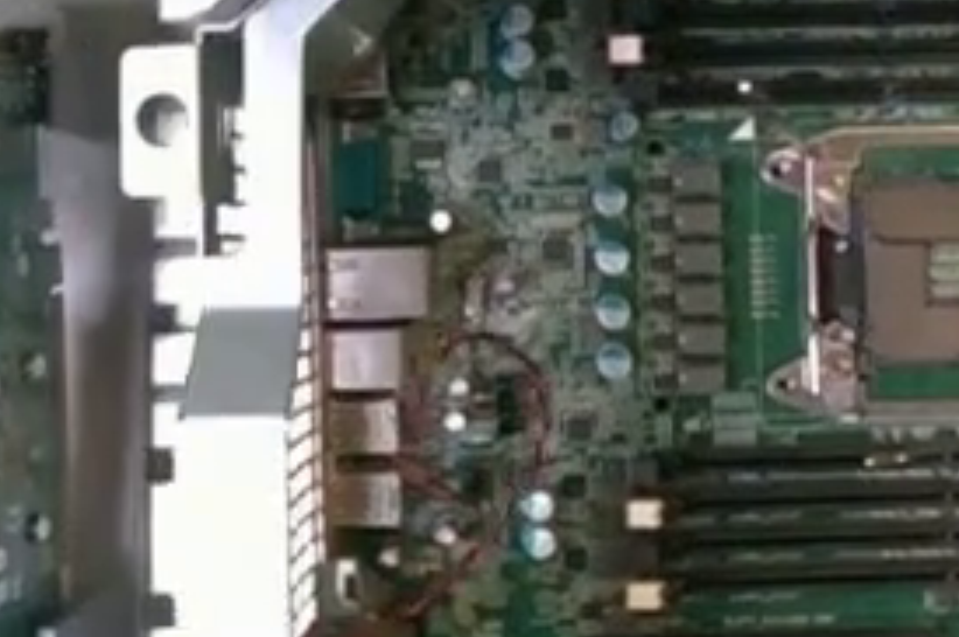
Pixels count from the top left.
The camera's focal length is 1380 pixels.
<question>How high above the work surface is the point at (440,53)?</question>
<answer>Its height is 1.6 centimeters.</answer>
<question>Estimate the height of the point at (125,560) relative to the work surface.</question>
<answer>It's 0.0 centimeters up.</answer>
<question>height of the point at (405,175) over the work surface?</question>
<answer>It's 1.7 centimeters up.</answer>
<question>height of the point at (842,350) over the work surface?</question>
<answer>Its height is 2.0 centimeters.</answer>
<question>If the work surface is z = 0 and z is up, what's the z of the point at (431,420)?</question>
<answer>It's 1.7 centimeters up.</answer>
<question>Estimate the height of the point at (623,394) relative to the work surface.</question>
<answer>Its height is 1.6 centimeters.</answer>
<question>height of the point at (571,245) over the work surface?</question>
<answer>Its height is 1.6 centimeters.</answer>
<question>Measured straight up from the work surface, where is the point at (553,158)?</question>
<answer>It's 1.6 centimeters up.</answer>
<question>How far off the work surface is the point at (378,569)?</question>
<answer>Its height is 2.0 centimeters.</answer>
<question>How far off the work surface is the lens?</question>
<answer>It's 37.5 centimeters up.</answer>
